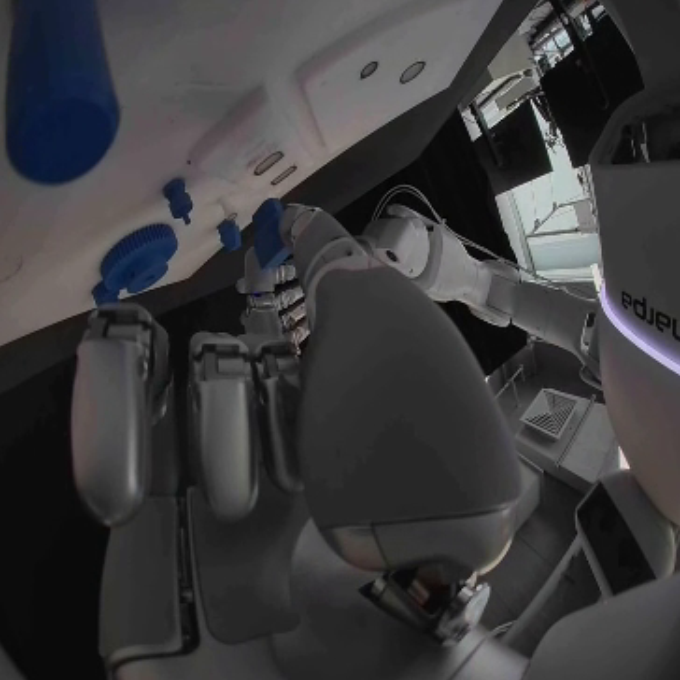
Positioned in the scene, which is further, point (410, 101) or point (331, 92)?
point (410, 101)

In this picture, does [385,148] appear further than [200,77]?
Yes

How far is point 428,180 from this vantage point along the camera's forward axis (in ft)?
4.094

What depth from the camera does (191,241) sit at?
20.3cm

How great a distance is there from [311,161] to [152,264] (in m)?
0.155

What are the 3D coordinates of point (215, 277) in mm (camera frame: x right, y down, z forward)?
(-230, -91, 421)

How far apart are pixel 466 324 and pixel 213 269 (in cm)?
138.8

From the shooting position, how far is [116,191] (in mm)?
82

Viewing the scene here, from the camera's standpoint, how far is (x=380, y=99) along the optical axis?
160mm

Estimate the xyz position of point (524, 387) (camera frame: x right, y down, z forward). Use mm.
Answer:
(2424, 548, 2838)

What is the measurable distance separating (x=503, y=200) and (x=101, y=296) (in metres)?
3.632

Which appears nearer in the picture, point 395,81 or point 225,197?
point 395,81

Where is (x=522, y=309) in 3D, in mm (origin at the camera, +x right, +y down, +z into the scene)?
(390, -43, 461)

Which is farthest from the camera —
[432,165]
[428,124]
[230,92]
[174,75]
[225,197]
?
[432,165]

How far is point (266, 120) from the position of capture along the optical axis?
10.8 centimetres

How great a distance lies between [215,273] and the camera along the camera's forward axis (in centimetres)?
39.1

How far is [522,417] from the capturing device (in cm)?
245.9

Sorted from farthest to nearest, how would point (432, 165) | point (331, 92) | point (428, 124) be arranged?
point (432, 165) > point (428, 124) > point (331, 92)

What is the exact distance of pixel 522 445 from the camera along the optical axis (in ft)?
7.427

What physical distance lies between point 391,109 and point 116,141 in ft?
0.733

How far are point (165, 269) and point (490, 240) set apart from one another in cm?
157.4

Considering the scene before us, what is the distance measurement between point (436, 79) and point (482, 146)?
1.484 m

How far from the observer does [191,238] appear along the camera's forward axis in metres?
0.197
